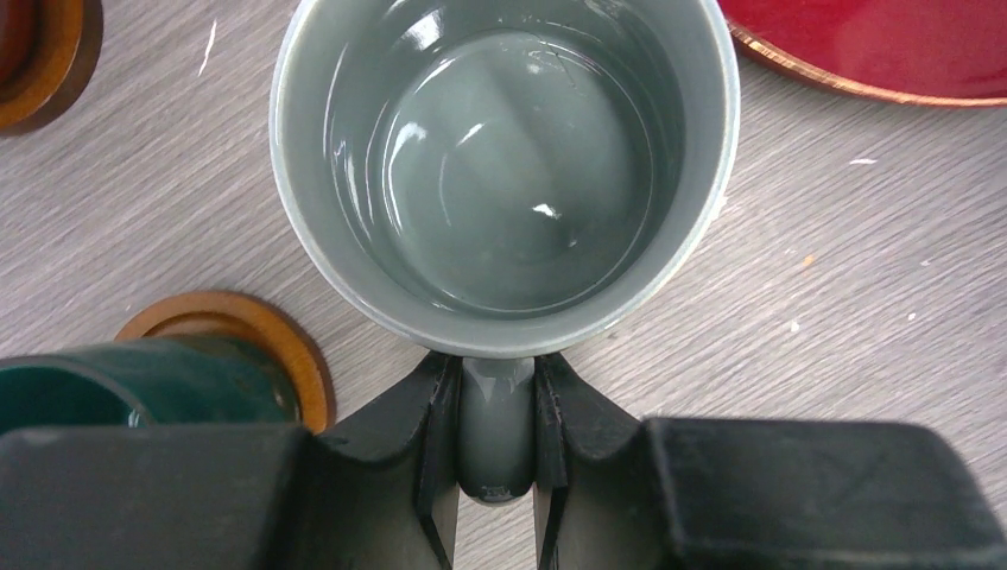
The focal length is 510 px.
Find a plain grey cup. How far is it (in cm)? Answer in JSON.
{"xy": [505, 131], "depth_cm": 12.7}
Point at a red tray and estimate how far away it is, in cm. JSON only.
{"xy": [913, 52], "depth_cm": 21.5}
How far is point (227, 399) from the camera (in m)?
0.181
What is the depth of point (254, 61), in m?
0.234
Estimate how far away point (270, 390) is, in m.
0.209
